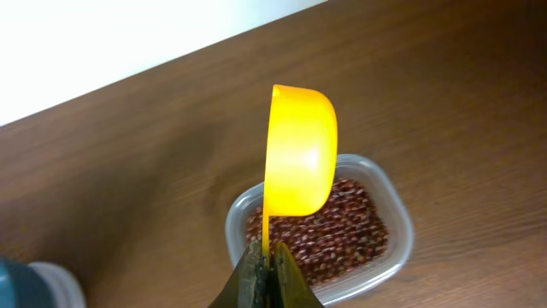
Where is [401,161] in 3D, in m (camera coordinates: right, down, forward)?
(0.158, 0.010, 0.337)

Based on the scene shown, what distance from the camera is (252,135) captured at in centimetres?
38.5

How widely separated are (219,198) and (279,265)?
0.292 meters

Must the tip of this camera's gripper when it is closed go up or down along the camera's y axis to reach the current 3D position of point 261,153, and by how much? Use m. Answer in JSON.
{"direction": "up", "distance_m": 0.035}

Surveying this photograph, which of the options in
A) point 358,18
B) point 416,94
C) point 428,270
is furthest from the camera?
point 358,18

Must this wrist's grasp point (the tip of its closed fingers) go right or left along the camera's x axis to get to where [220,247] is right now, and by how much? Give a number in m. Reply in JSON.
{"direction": "left", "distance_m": 0.061}

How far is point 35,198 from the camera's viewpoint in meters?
0.402

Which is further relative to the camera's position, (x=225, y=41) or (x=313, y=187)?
(x=225, y=41)

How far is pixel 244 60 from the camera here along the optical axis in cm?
44.3

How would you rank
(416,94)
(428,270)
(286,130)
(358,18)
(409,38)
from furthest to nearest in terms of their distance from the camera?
(358,18) > (409,38) > (416,94) > (428,270) > (286,130)

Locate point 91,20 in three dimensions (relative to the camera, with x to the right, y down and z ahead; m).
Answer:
(-0.244, -0.180, 0.372)

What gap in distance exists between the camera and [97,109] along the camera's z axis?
45.2 centimetres

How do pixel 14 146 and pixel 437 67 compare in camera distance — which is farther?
pixel 14 146

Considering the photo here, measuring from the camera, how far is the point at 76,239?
364mm

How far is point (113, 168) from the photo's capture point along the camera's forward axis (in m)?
0.401

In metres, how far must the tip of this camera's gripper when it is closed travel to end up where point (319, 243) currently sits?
0.192

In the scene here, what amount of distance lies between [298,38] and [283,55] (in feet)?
0.131

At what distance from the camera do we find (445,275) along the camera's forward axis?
282mm

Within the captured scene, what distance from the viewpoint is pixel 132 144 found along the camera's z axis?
0.413 meters

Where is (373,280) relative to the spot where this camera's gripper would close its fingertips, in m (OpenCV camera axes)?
(0.085, 0.070, 0.134)

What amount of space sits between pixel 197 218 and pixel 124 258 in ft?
0.339

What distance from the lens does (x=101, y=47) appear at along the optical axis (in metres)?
0.410

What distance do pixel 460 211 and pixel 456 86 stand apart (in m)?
0.169

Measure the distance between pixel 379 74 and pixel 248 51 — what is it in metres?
0.206

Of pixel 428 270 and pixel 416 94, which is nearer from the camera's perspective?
pixel 428 270

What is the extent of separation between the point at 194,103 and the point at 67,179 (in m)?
0.216

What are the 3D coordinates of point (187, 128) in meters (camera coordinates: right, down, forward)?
(-0.123, -0.036, 0.408)
